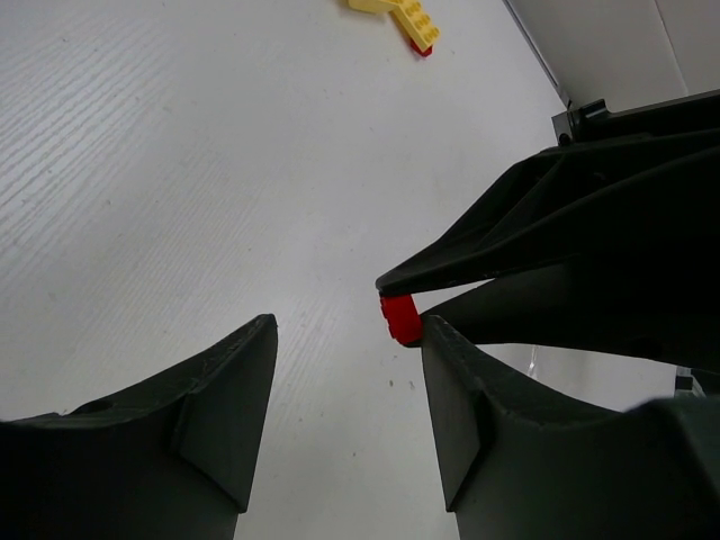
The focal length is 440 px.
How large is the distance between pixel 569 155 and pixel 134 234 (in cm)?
25.3

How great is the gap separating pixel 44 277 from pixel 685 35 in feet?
2.762

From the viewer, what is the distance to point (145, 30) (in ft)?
0.976

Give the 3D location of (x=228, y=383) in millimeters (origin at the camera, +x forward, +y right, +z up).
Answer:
(100, -31, -24)

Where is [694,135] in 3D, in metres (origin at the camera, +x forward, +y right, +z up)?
(0.110, 0.084, 0.035)

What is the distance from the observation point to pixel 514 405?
71 mm

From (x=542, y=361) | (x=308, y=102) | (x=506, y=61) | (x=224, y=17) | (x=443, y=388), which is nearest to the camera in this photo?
(x=443, y=388)

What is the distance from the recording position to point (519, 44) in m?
0.642

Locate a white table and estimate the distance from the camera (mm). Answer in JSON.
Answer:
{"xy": [169, 169], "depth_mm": 297}

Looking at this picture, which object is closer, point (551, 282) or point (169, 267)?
point (551, 282)

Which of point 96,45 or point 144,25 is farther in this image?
point 144,25

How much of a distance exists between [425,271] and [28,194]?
23.6cm

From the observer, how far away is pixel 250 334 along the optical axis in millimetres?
121

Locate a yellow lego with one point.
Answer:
(394, 12)

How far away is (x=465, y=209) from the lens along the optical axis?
0.506 meters

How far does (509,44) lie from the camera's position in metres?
0.621

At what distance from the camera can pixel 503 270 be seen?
133mm

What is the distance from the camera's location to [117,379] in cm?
26.3

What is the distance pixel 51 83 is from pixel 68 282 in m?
0.119
